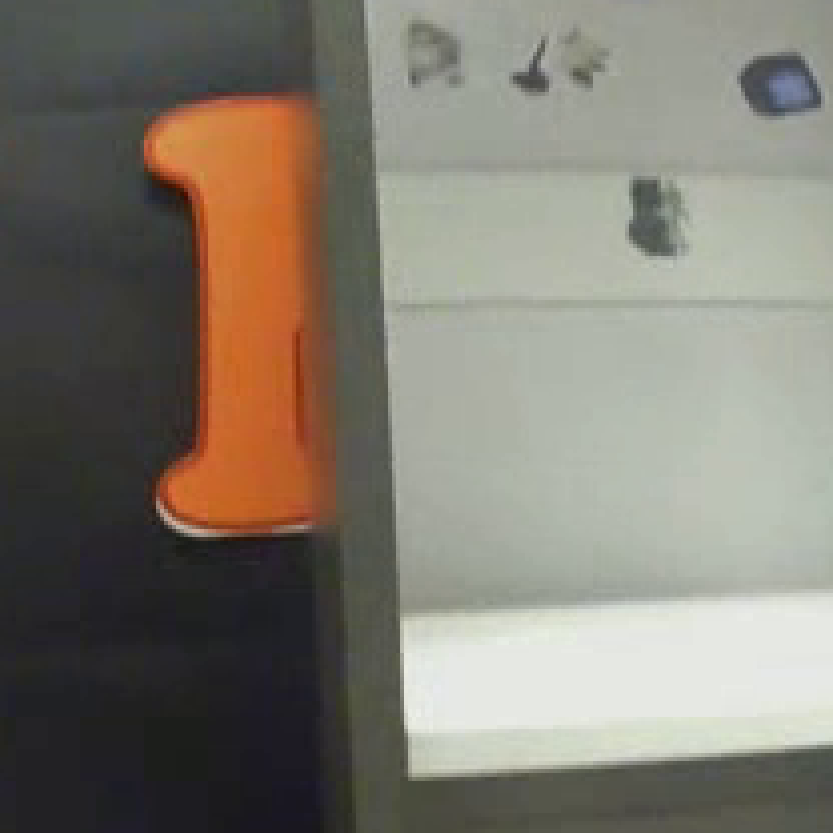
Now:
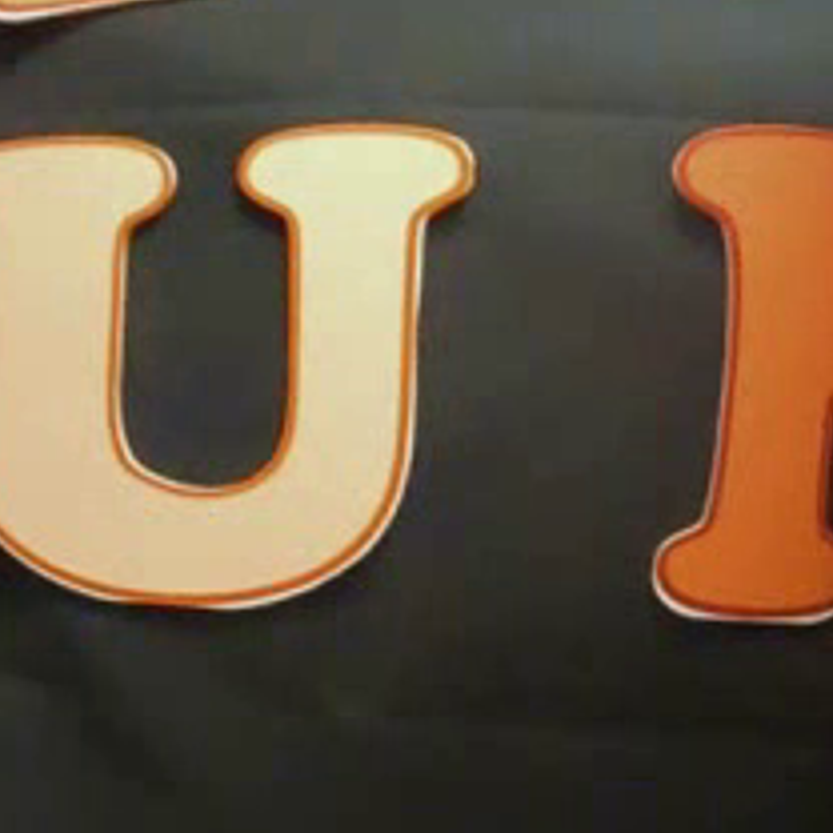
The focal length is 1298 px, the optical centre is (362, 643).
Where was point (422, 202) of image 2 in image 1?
out of view
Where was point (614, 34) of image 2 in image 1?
[103, 38]
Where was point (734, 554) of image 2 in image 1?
[225, 477]
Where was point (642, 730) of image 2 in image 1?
[155, 640]
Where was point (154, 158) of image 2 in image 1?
out of view
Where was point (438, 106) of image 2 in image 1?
out of view
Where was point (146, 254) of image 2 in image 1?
out of view
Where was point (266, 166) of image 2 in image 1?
out of view
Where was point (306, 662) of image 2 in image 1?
out of view
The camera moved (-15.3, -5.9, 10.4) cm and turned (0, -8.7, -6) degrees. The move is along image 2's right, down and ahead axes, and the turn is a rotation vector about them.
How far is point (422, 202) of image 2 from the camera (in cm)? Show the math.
Match in image 1: out of view, so can't triangulate
Depth ≈ 67.3 cm
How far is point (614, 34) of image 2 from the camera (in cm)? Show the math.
Match in image 1: (103, 38)
Lens distortion: too large to triangulate
Depth ≈ 65.4 cm
